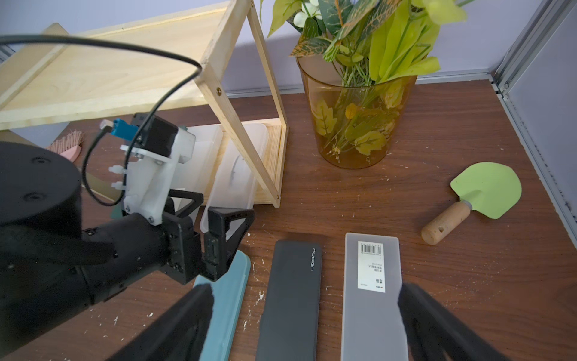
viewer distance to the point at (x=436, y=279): 10.4 inches
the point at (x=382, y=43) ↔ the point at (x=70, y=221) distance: 11.1 inches
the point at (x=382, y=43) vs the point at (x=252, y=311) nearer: the point at (x=382, y=43)
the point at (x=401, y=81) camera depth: 8.9 inches
